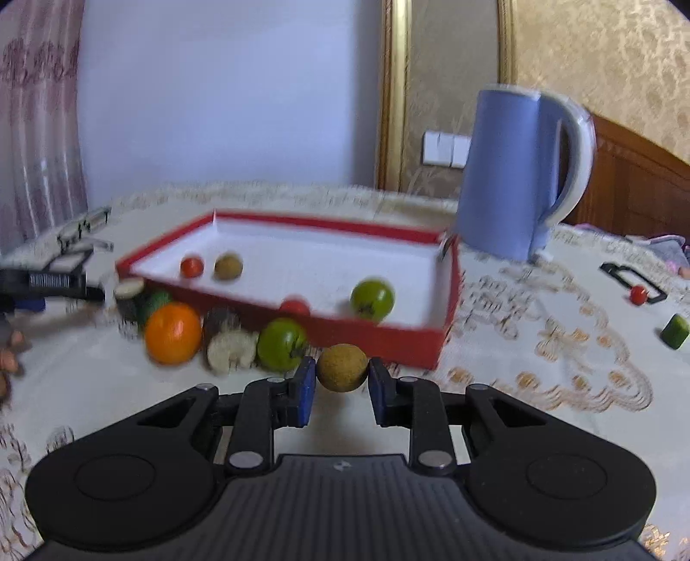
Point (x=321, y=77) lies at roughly 33in from the camera.
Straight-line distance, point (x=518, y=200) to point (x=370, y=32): 31in.
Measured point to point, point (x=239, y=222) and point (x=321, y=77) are 28in apart.
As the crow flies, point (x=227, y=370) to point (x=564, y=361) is 10in.
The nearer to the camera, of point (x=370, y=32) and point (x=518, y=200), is point (x=518, y=200).
